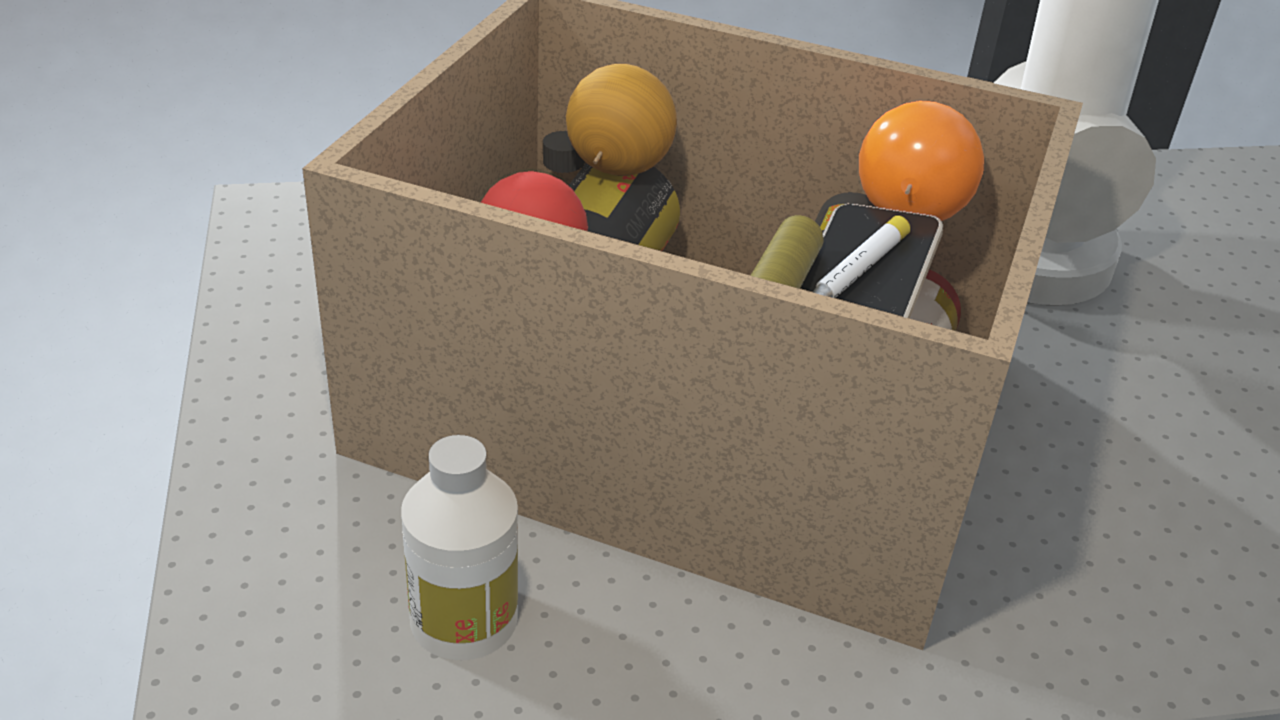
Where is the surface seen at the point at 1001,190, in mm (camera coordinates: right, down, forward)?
(249, -117, 901)

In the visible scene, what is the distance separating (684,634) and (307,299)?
0.422 meters

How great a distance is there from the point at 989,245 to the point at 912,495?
287 millimetres

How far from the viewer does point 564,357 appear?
74.7 cm

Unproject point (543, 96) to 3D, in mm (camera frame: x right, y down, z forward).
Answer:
(-74, -201, 998)

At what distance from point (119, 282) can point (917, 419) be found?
1.873m

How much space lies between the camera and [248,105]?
2.737 meters

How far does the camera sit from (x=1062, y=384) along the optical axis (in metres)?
0.980

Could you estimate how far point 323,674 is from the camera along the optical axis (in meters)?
0.737

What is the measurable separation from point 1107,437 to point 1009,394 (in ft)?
0.246

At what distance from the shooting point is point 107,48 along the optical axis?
290.0cm

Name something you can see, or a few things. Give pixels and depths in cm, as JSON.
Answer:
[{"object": "bottle", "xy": [461, 553], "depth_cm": 69.4}]

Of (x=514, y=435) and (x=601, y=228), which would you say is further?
(x=601, y=228)

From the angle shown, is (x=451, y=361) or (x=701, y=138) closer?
(x=451, y=361)

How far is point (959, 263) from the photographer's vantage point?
3.105 feet

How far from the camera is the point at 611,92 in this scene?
2.850 feet

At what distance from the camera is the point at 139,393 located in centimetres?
201.5

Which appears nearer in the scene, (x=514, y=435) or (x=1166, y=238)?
(x=514, y=435)
